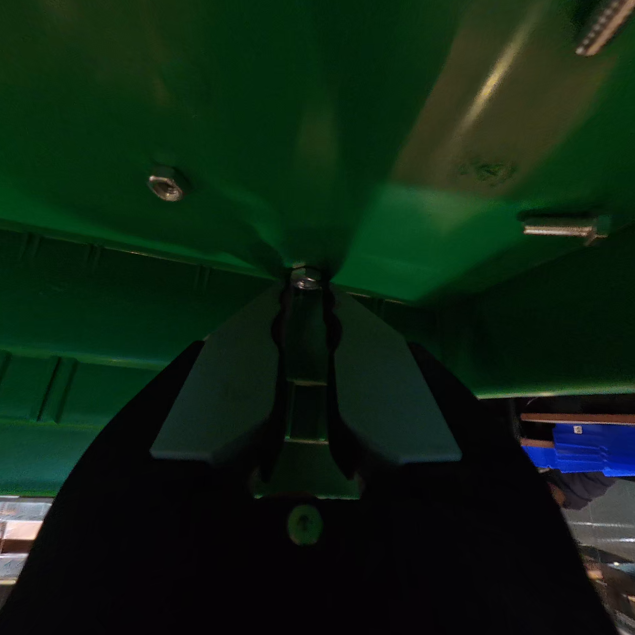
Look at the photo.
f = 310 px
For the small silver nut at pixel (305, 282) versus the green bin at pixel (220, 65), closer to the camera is the green bin.
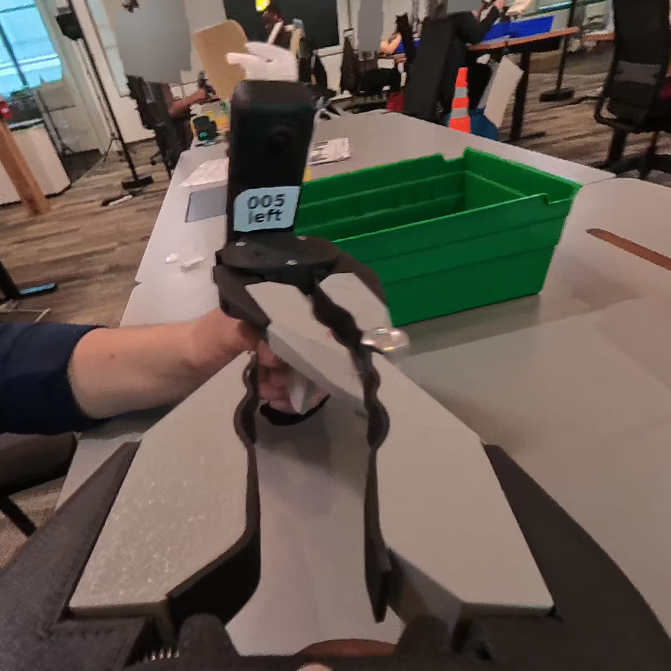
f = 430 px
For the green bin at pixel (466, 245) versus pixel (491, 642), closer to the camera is pixel (491, 642).
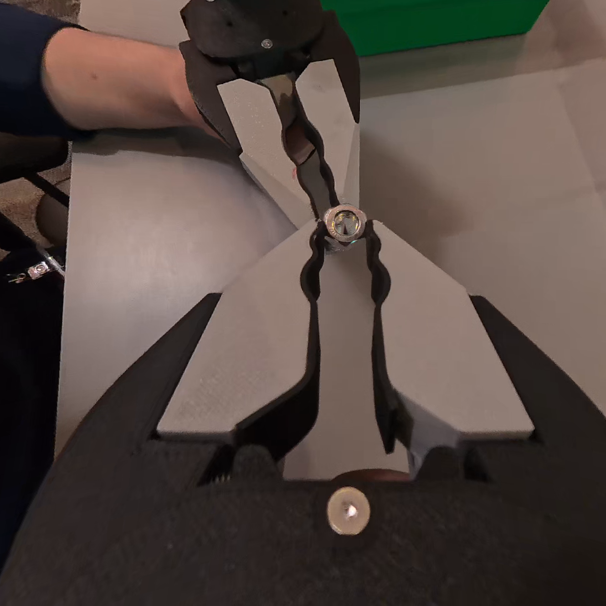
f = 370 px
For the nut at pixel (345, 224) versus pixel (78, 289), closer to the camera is the nut at pixel (345, 224).
